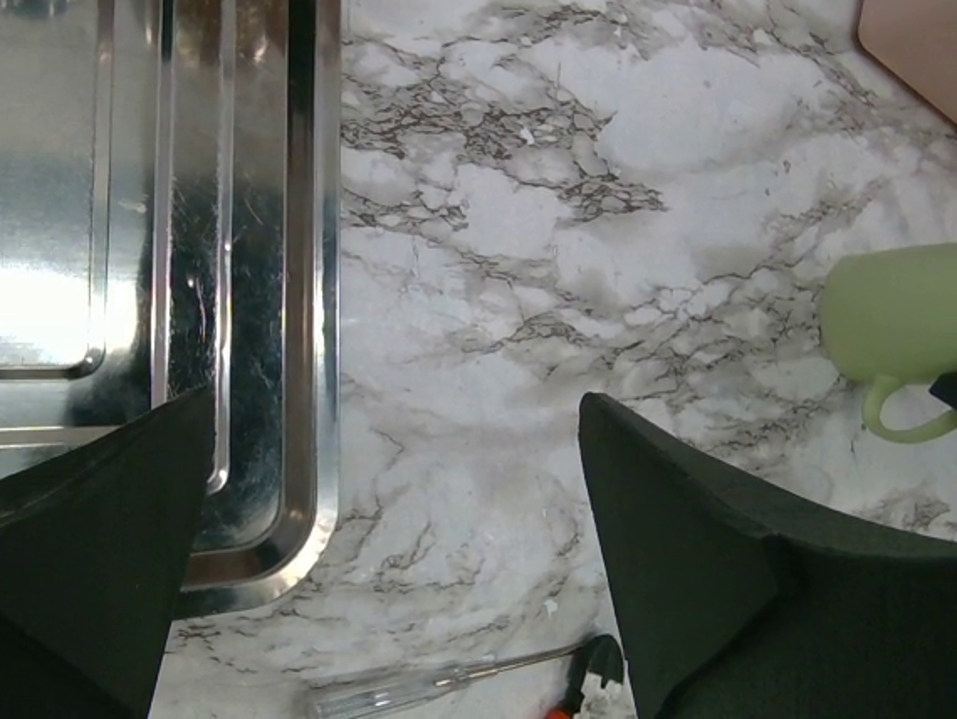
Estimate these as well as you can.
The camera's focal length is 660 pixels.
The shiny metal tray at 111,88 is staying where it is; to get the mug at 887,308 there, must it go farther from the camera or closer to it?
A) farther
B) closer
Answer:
B)
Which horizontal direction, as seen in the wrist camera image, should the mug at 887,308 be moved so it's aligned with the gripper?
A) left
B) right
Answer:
A)
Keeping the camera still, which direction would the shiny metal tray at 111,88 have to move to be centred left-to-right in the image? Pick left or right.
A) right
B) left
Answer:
A)
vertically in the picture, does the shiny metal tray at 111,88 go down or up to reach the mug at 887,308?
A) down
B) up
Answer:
A)
